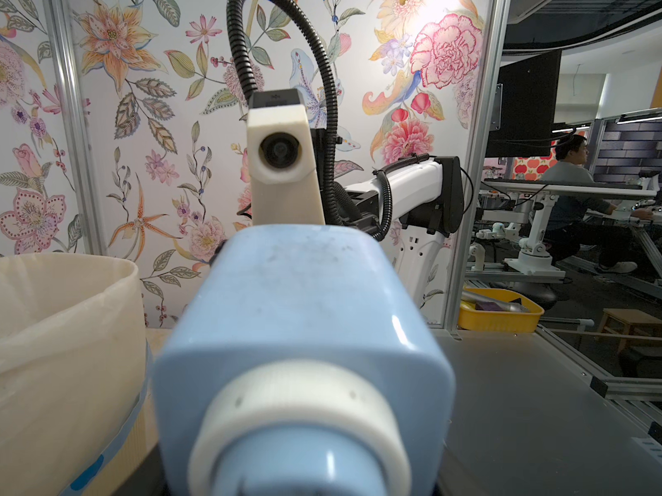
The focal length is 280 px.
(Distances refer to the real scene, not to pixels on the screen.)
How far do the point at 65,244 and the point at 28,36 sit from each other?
1.480 feet

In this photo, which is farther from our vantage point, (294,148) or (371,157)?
(371,157)

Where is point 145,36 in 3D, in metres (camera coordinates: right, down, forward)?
(-0.462, -0.492, 0.630)

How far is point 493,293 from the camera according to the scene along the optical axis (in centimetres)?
99.6

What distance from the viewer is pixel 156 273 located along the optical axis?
0.787 metres

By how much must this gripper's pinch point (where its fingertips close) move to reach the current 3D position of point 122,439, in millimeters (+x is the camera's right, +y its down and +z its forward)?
(-239, 166, 215)

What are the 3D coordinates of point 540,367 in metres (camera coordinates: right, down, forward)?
(0.495, 0.266, 0.733)

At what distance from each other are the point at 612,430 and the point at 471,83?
72.4 cm

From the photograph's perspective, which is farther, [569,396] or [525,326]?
[525,326]

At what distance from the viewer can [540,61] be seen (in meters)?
0.727

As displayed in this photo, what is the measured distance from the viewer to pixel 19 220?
537 mm

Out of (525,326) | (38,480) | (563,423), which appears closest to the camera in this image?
(38,480)

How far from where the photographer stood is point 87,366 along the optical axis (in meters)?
0.254

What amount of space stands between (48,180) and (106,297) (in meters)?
0.594

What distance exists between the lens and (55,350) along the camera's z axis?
221 millimetres

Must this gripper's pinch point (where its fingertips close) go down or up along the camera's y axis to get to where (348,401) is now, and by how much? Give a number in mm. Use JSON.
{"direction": "up", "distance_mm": 25}

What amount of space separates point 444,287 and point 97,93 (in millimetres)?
1065

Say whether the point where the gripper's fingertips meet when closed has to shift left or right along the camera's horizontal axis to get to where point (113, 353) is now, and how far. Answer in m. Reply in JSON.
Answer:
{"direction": "left", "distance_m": 0.230}

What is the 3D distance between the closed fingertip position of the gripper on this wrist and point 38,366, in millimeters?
269

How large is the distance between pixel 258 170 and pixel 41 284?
47.1cm

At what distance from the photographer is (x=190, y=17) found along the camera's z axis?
62.9cm

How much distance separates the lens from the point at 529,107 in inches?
29.83

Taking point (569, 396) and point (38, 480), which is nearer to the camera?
point (38, 480)

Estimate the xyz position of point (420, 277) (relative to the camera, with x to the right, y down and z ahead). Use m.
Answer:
(0.142, 0.044, 0.476)

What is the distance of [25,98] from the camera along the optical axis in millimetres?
540

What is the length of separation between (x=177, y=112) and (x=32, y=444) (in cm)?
68.9

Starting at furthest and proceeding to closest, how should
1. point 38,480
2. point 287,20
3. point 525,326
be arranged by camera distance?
point 525,326 > point 287,20 > point 38,480
